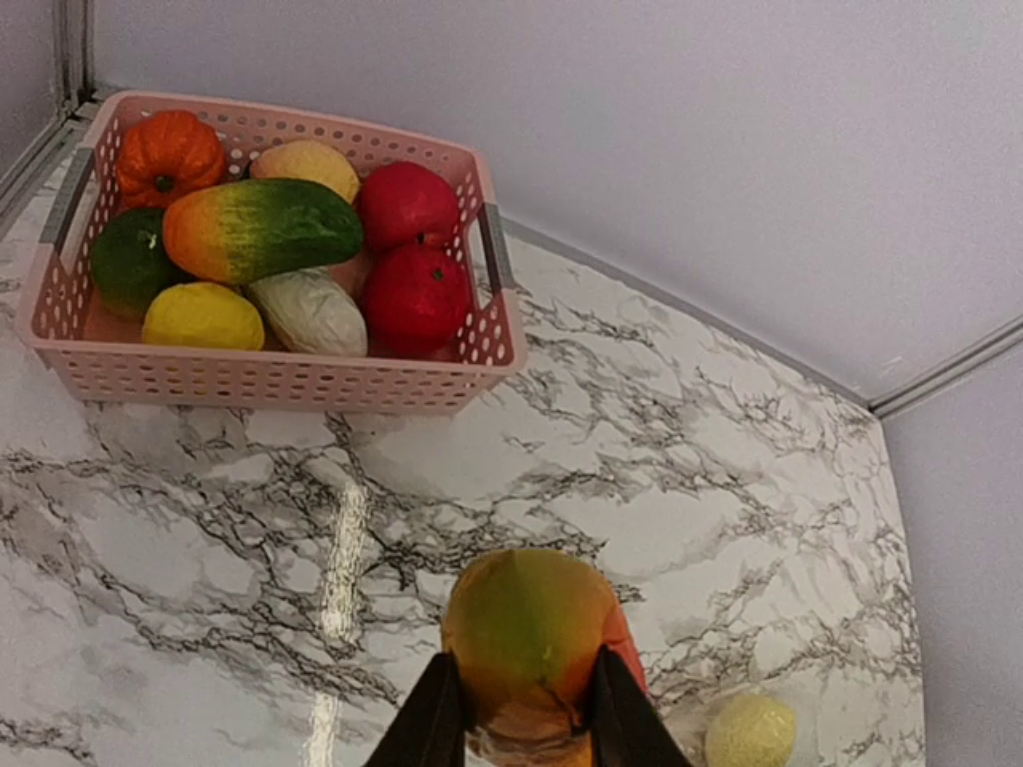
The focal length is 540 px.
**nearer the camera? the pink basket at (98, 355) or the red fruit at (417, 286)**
The pink basket sits closer.

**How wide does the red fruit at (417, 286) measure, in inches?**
2.7 inches or so.

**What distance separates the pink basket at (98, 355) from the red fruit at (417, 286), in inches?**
Looks like 7.8 inches.

